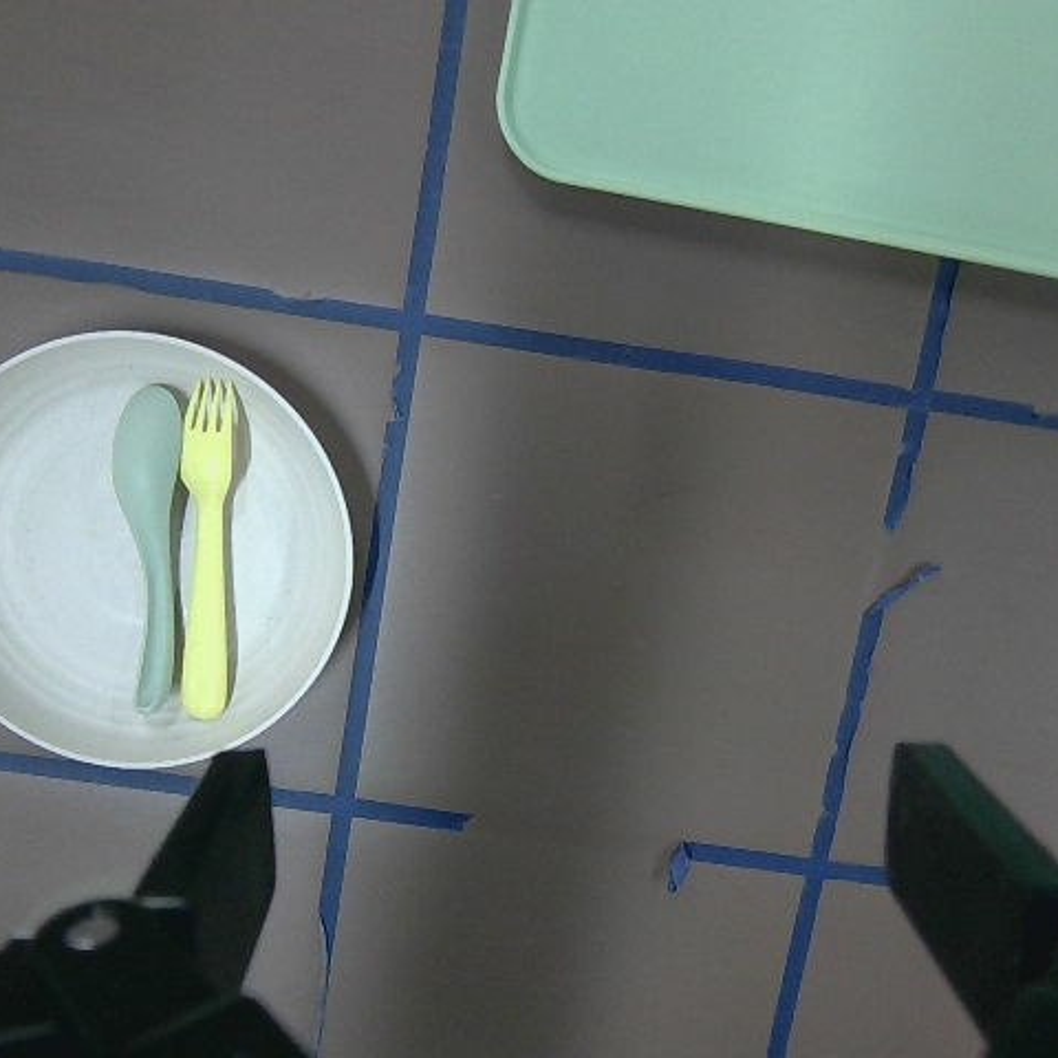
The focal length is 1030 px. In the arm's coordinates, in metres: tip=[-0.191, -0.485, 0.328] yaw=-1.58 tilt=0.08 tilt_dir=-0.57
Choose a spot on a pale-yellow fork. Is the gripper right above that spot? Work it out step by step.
Pale-yellow fork: at (206, 552)
Spot straight below the gripper: (512, 512)
Gap right in the image ~ -0.140 m
Gap up in the image ~ -0.013 m
Image right, in the arm's axes = (cos(yaw), sin(yaw)) = (cos(-1.58), sin(-1.58)) = (-0.009, -1.000)
Image up, in the arm's axes = (-sin(yaw), cos(yaw)) = (1.000, -0.009)
Move = gap right * image right + gap up * image up = -0.140 * (-0.009, -1.000) + (-0.013) * (1.000, -0.009) = (-0.012, 0.140) m
Goal = tip + move = (-0.191, -0.485) + (-0.012, 0.140) = (-0.203, -0.345) m
Distance to move = sqrt((-0.012)**2 + 0.140**2) = 0.141 m
Lined up (within 0.02 m)? 0.141 >= 0.02, so no
